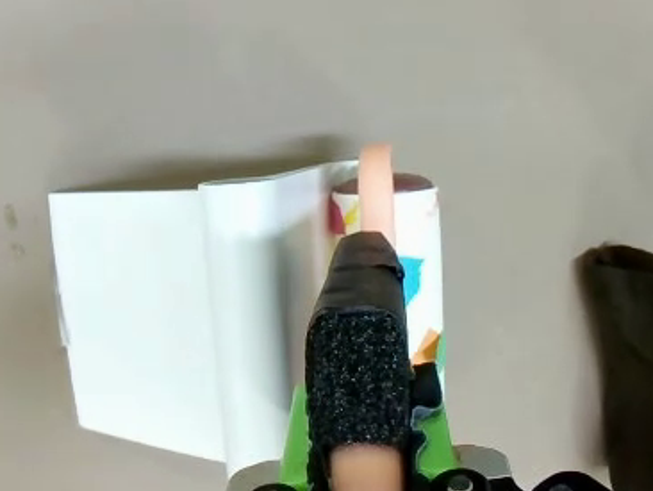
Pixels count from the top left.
Prompt: Is point (248, 393) at less than 150 millimeters from the camera?
Response: no

Prompt: Need depth of point (59, 2) from the camera. [mm]
Response: 234

Prompt: What's the depth of point (507, 377) in this frame in mm?
Response: 351

Prompt: Quick one: depth of point (504, 320) in mm?
Response: 343

Prompt: depth of point (243, 149)
[mm]
Response: 274

Prompt: Depth to point (327, 349), please. [mm]
Response: 119

Prompt: How far into the scene is point (628, 229), counting from the camera in mm?
Response: 374

